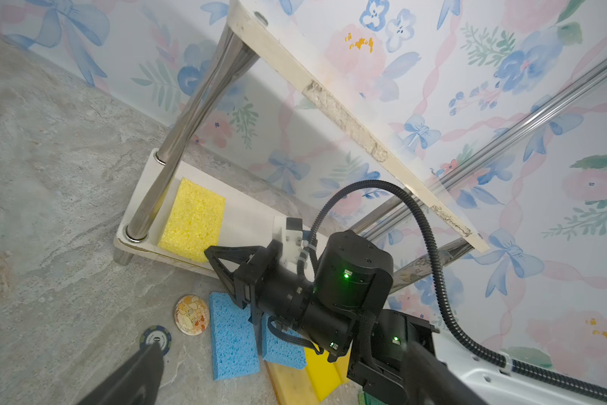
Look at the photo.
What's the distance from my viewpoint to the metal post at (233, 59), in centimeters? approximately 19.6 cm
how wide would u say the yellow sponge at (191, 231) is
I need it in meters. approximately 0.073 m
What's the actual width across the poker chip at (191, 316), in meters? approximately 0.053 m
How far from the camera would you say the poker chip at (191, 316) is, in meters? approximately 0.382 m
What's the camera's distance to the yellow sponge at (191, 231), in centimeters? approximately 34.8 cm
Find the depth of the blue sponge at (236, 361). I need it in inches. approximately 15.0 in
